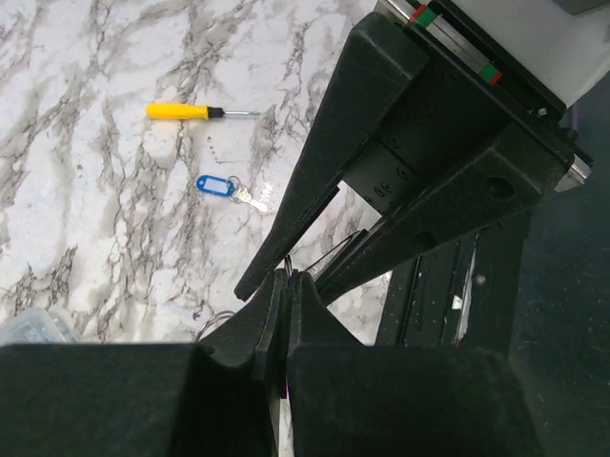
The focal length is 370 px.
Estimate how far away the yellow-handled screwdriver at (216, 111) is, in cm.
47.8
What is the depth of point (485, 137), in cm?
11.0
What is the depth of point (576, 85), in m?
0.099
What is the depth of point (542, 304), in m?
0.454
